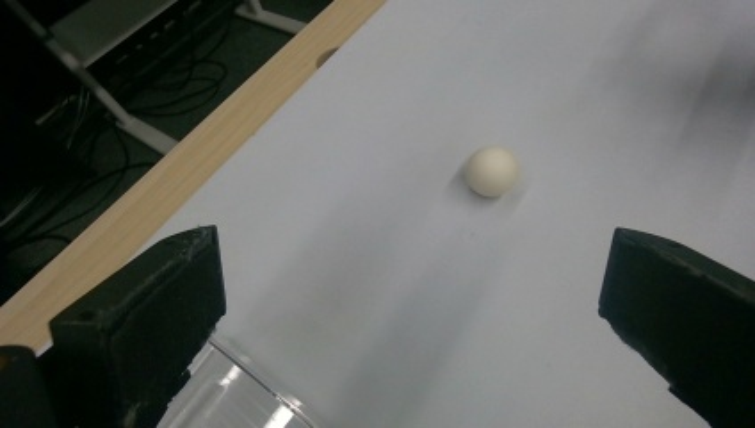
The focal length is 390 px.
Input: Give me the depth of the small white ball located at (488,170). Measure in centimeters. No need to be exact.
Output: Maybe 30 centimeters.
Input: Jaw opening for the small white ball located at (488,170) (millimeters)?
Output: Maybe 42 millimeters.
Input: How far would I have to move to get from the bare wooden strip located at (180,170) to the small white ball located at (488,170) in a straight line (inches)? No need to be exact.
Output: roughly 13 inches
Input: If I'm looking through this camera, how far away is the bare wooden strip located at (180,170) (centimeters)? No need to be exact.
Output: It's roughly 43 centimeters from the lens.
